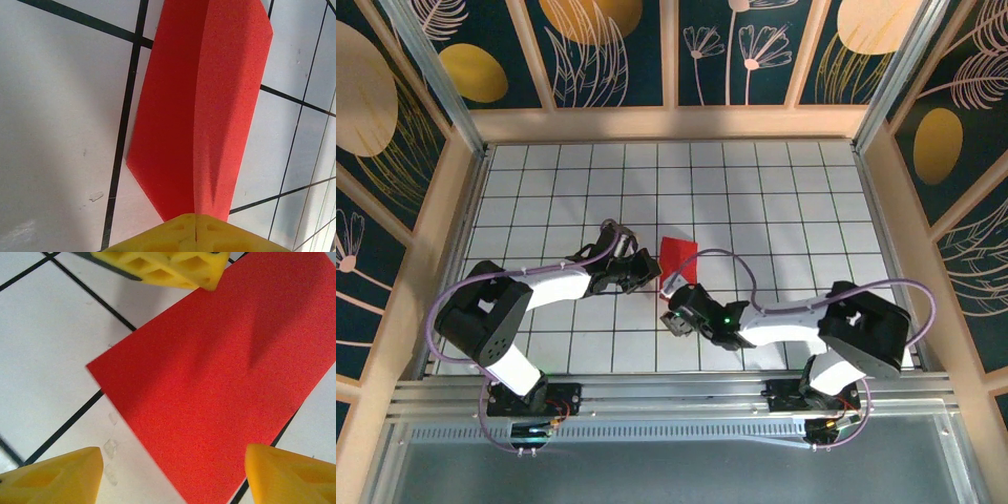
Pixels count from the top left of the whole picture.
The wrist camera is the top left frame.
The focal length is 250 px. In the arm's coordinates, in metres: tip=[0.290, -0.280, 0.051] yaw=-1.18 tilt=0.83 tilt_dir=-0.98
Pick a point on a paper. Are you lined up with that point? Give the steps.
Paper: at (203, 109)
Spot straight below the gripper: (131, 188)
Offset right in the picture ≈ 0.039 m
Offset up in the picture ≈ 0.035 m
Picture right, in the arm's axes = (cos(yaw), sin(yaw)) = (cos(-1.18), sin(-1.18)) = (0.381, -0.925)
Picture up, in the arm's axes = (-sin(yaw), cos(yaw)) = (0.925, 0.381)
Move = offset right × picture right + offset up × picture up = 0.039 × (0.381, -0.925) + 0.035 × (0.925, 0.381) = (0.047, -0.023) m
Target = tip + move = (0.290, -0.280) + (0.047, -0.023) = (0.337, -0.303) m
Length of the move = √(0.047² + (-0.023)²) = 0.052 m
Lined up (within 0.02 m)? 0.052 ≥ 0.02, so no
